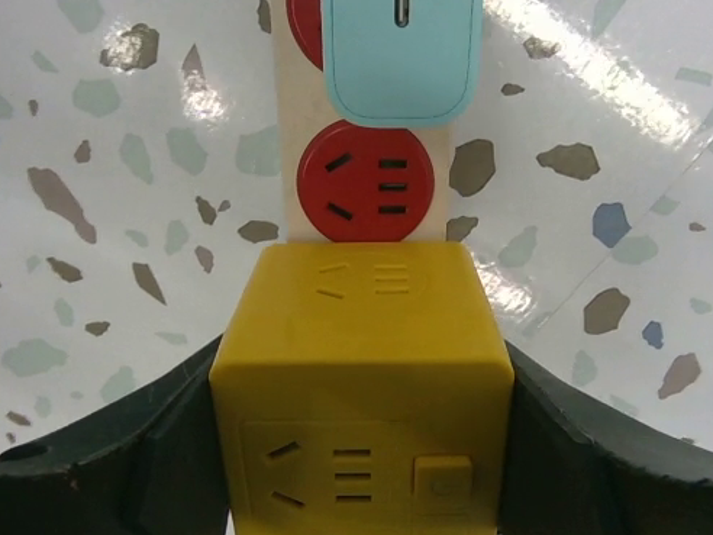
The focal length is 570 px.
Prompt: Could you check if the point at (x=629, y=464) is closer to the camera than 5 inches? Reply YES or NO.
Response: YES

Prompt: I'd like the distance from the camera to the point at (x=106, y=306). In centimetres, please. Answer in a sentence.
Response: The estimated depth of the point at (x=106, y=306) from the camera is 21.5 centimetres.

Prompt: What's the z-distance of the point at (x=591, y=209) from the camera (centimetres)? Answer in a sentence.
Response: Seen from the camera, the point at (x=591, y=209) lies at a depth of 18.2 centimetres.

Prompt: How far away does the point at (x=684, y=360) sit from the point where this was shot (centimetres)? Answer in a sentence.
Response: Relative to the camera, the point at (x=684, y=360) sits at a depth of 20.2 centimetres.

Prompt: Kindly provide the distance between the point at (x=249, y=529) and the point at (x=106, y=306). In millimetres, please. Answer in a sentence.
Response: Measured in 3D, the distance from the point at (x=249, y=529) to the point at (x=106, y=306) is 125 millimetres.

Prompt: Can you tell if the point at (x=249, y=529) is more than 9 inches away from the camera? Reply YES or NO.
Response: NO

